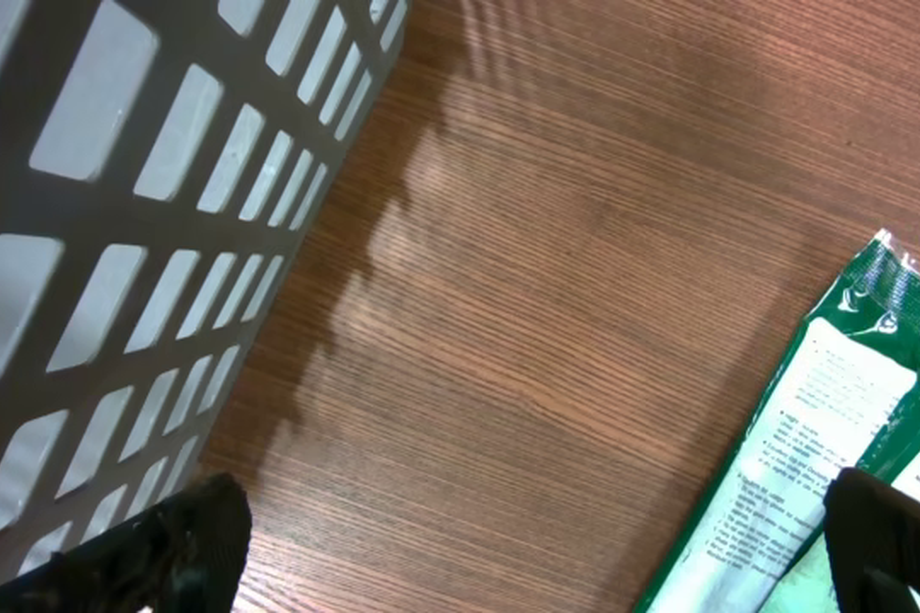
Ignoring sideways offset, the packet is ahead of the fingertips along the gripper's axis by 132mm.
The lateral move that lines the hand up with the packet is 165mm right.
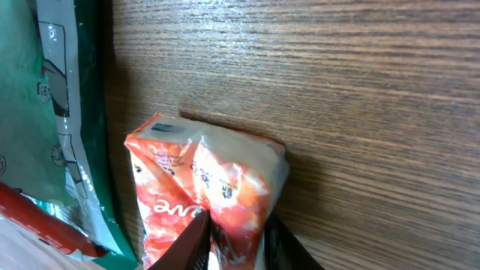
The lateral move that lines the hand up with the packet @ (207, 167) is 10mm left.
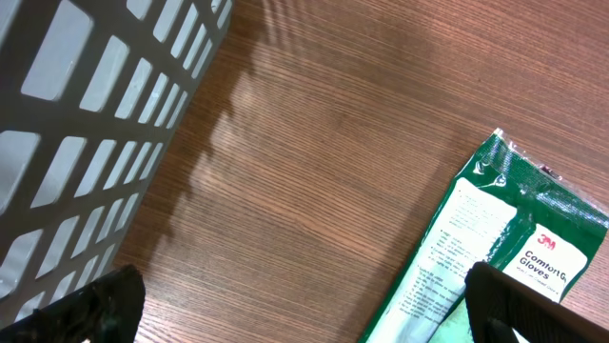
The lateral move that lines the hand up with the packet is 168mm right.
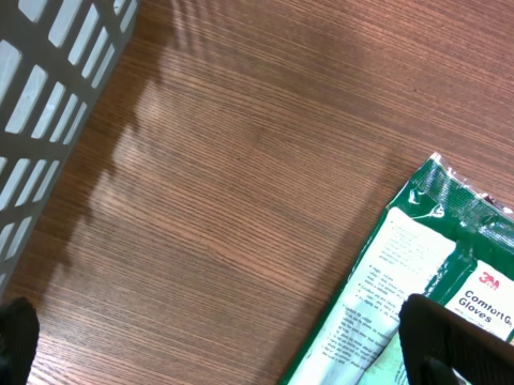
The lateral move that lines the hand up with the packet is 164mm right.
